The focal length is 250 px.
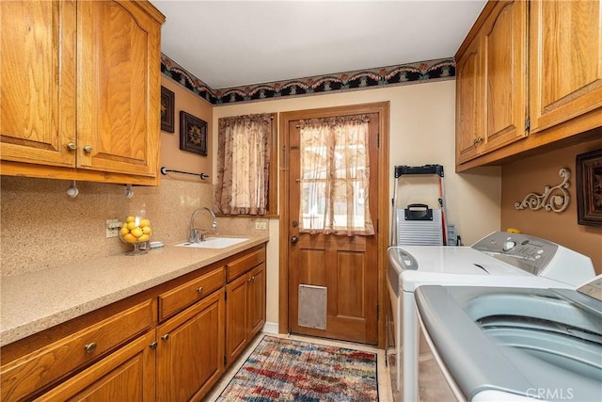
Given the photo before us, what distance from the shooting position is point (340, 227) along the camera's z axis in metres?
2.23

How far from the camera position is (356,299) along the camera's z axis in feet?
7.32

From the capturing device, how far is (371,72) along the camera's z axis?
2.21m

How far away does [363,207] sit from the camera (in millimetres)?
2180

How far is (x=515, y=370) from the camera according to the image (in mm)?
503

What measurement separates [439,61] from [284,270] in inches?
89.6

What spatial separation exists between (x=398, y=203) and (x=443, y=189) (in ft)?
1.17

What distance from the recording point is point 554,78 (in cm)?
97

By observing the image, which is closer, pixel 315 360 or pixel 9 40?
pixel 9 40

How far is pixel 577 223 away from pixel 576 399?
1224 mm

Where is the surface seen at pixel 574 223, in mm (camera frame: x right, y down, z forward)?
(1408, 116, 1276)

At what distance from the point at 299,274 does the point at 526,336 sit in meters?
1.76

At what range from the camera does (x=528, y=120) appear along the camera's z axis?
1117 mm

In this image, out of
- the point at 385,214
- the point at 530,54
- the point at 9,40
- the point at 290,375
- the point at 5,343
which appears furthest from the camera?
the point at 385,214

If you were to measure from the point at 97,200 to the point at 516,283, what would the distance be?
221 centimetres

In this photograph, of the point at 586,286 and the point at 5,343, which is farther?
the point at 586,286

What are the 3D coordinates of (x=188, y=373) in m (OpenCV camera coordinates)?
(-0.63, 0.96, 1.38)

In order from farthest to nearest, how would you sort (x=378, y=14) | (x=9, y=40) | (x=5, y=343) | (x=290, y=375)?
(x=290, y=375) → (x=378, y=14) → (x=9, y=40) → (x=5, y=343)

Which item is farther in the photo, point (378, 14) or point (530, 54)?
point (378, 14)

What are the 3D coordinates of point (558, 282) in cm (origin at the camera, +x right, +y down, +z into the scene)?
(106, 34, 102)

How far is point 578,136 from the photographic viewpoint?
1.00m

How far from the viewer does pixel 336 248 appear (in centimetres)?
228

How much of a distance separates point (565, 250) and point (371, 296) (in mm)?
1380
